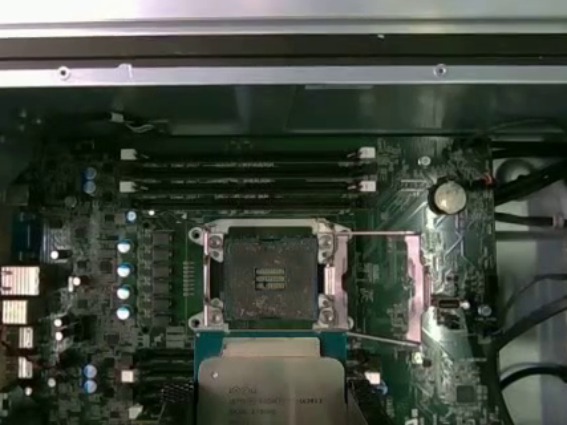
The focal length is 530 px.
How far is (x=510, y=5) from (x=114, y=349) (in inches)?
13.71

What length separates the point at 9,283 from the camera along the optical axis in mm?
297

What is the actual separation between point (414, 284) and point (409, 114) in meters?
0.092

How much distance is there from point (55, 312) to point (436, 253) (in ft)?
0.804

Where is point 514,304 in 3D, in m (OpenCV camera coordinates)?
(0.150, 0.060, 0.359)

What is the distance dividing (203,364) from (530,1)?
0.343m

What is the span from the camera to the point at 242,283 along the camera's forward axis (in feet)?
1.087

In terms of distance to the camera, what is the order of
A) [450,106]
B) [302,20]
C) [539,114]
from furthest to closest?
1. [302,20]
2. [539,114]
3. [450,106]

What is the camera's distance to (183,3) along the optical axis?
0.351m

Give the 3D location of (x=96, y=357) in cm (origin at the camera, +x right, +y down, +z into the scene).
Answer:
(-11.9, 9.2, 32.7)

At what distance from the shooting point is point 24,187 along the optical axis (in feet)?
1.001

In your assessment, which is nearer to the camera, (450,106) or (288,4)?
(450,106)

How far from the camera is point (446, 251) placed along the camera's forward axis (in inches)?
13.56

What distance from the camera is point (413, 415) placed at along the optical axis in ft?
1.112

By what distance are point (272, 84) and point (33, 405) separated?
0.261 metres

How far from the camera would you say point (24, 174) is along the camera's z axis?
1.070 ft

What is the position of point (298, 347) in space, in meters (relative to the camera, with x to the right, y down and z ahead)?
(0.004, 0.040, 0.158)

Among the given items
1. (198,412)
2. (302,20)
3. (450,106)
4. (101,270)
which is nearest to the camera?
(198,412)

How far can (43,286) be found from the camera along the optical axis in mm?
309

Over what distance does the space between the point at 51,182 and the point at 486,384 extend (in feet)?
1.001

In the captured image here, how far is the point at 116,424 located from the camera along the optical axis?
32.5 cm

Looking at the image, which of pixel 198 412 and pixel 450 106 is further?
pixel 450 106

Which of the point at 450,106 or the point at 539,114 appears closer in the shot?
the point at 450,106
